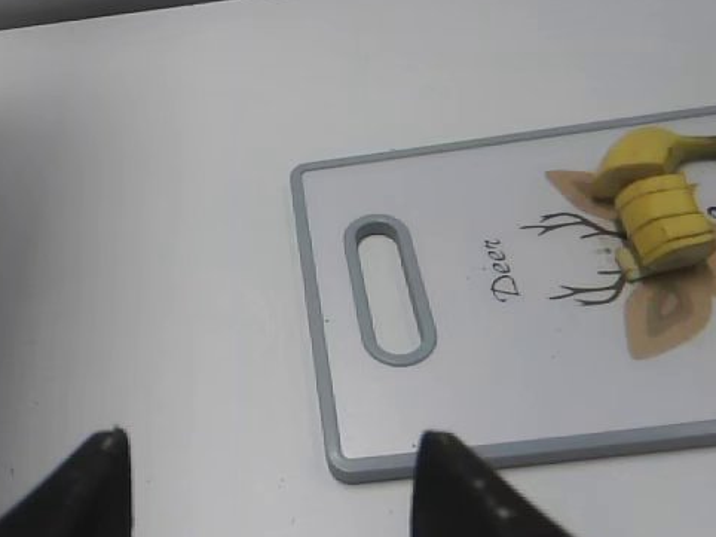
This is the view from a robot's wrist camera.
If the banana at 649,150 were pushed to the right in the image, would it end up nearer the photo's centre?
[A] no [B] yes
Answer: [A] no
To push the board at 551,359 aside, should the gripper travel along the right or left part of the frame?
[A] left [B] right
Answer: [B] right
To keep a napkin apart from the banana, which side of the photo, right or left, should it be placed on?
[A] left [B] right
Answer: [A] left
